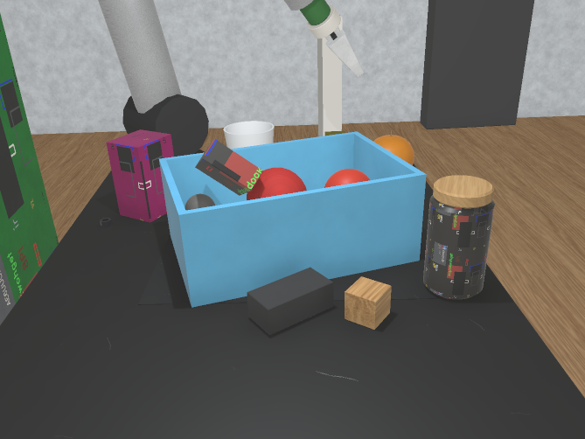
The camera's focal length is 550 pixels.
quick check: the cube @ 367,303 or point 518,188 closer to cam? Reply in plain English.
=> The nearer to the camera, of the cube @ 367,303 and point 518,188, is the cube @ 367,303.
quick check: point 131,289 or point 282,149 closer to cam? Reply in plain English.
=> The nearer to the camera, of point 131,289 and point 282,149, is point 131,289.
quick check: point 206,120 or point 201,274 closer to cam? Reply in plain English.
=> The nearer to the camera, of point 206,120 and point 201,274, is point 201,274.
Estimate how far from the lens the jar @ 458,236 is. Reply in plain English.
=> The jar @ 458,236 lies at roughly 0.596 meters from the camera.
1 meter — is the box @ 229,168 closer than that to the camera? Return a boolean.
=> true
Let me know the depth of point 410,251. Reply in plain English.
=> The distance between the lens and point 410,251 is 0.709 meters.
What distance separates the box @ 229,168 from the jar @ 458,236? Reply in plain English.
=> Between the box @ 229,168 and the jar @ 458,236, the distance is 0.278 meters.
